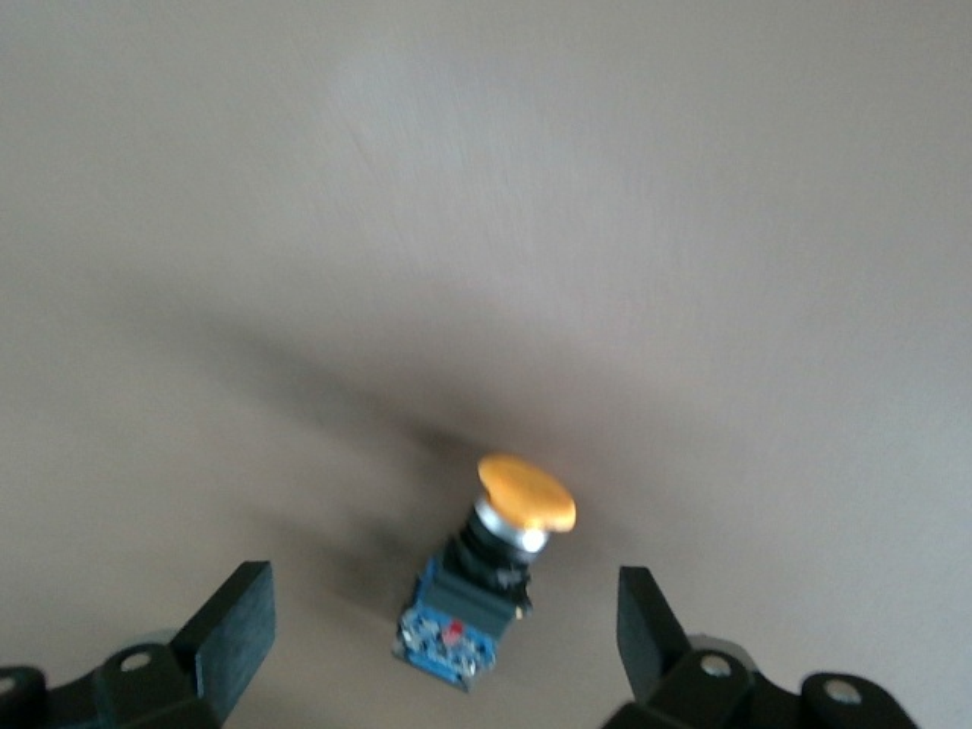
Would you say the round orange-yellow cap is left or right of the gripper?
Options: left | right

right

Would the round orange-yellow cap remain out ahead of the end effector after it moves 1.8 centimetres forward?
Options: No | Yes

Yes

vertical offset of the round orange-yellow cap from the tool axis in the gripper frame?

Up: 0.1 centimetres

